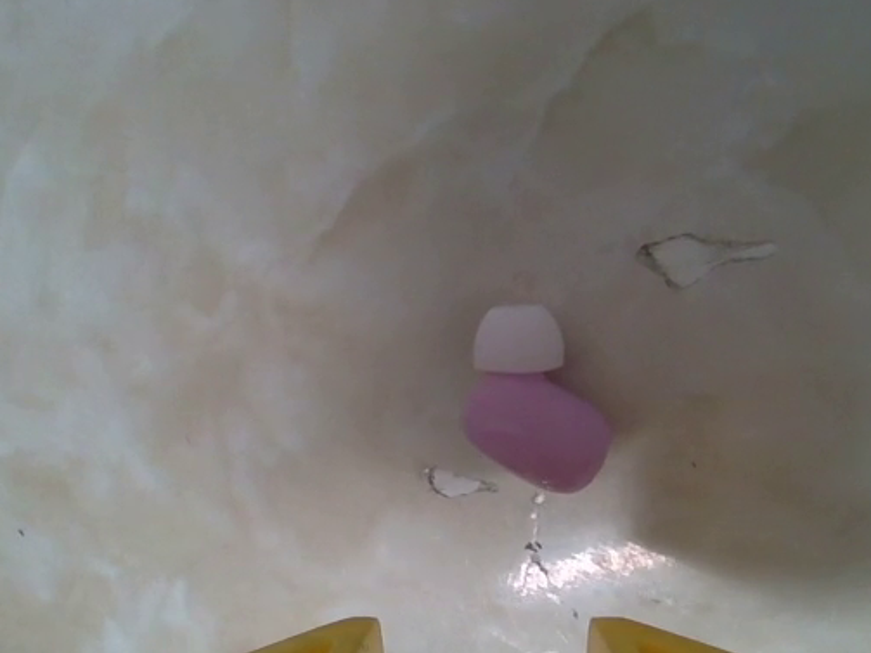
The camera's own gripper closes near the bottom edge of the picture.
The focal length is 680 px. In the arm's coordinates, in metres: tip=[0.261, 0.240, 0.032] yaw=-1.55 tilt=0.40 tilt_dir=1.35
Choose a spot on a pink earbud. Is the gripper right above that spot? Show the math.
Pink earbud: pixel (534, 425)
Spot straight below the gripper: (537, 560)
Error right in the image ≈ 0.002 m
Error up in the image ≈ 0.027 m
Image right, in the arm's axes = (cos(yaw), sin(yaw)) = (cos(-1.55), sin(-1.55)) = (0.021, -1.000)
Image up, in the arm's axes = (-sin(yaw), cos(yaw)) = (1.000, 0.021)
Move = error right × image right + error up × image up = 0.002 × (0.021, -1.000) + 0.027 × (1.000, 0.021) = (0.027, -0.001) m
New position = tip + move = (0.261, 0.240) + (0.027, -0.001) = (0.288, 0.239) m
Length of the move = √(0.027² + (-0.001)²) = 0.027 m
Lined up (within 0.02 m)? 0.027 ≥ 0.02, so no
